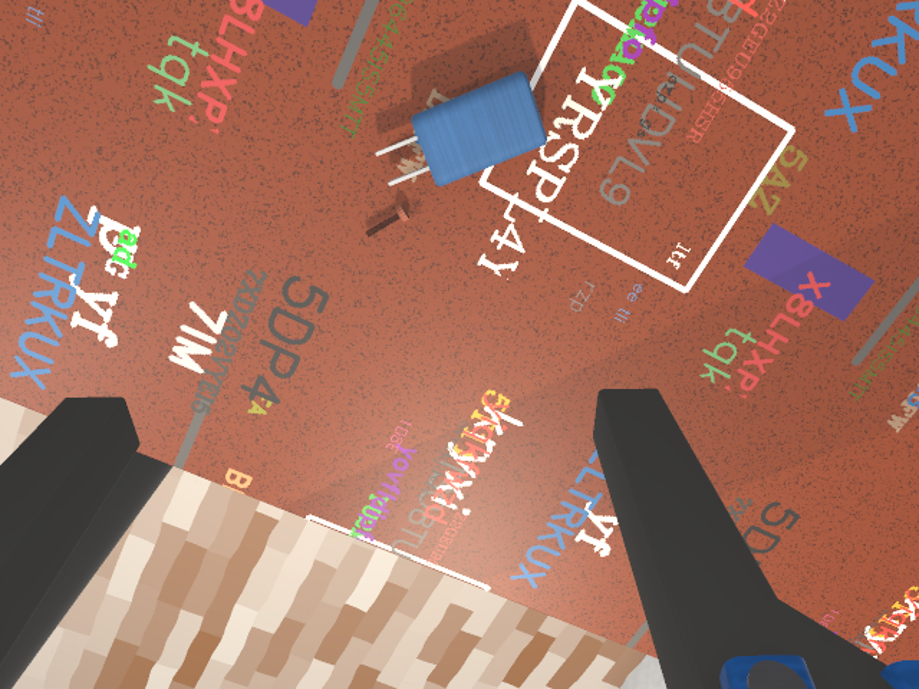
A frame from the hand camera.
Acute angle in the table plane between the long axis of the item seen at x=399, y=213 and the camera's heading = 63°
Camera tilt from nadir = 22°
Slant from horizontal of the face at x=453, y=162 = 1°
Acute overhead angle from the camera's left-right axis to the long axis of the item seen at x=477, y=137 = 21°
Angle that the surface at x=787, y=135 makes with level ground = 0°
